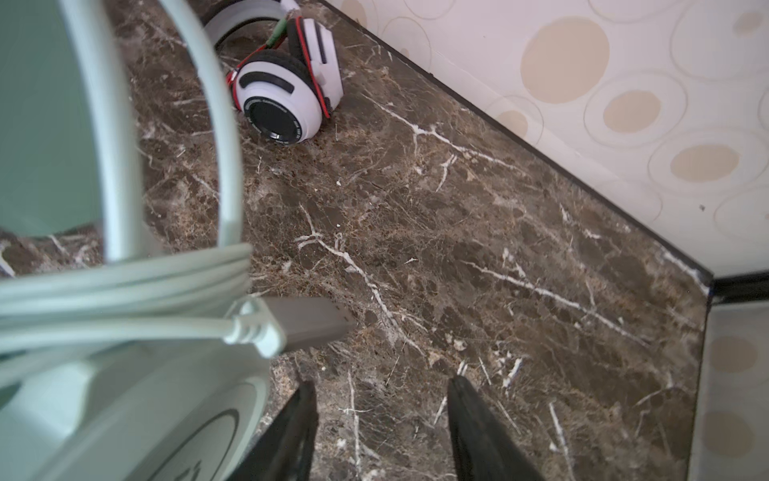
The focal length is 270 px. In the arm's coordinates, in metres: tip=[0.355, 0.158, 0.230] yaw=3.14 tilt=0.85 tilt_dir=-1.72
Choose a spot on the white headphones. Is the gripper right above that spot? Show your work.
White headphones: pixel (286, 89)
Going straight down, the gripper lands at: (348, 362)
Offset right in the image ≈ -0.079 m
Offset up in the image ≈ 0.254 m
Image right, in the arm's axes = (cos(yaw), sin(yaw)) = (cos(3.14), sin(3.14)) = (-1.000, 0.002)
Image up, in the arm's axes = (-sin(yaw), cos(yaw)) = (-0.002, -1.000)
Move = offset right * image right + offset up * image up = -0.079 * (-1.000, 0.002) + 0.254 * (-0.002, -1.000) = (0.078, -0.254) m
Target = tip + move = (0.355, 0.158) + (0.078, -0.254) = (0.433, -0.096) m
Distance to move = sqrt(0.078^2 + (-0.254)^2) = 0.266 m
Lined up (within 0.02 m)? 0.266 >= 0.02, so no
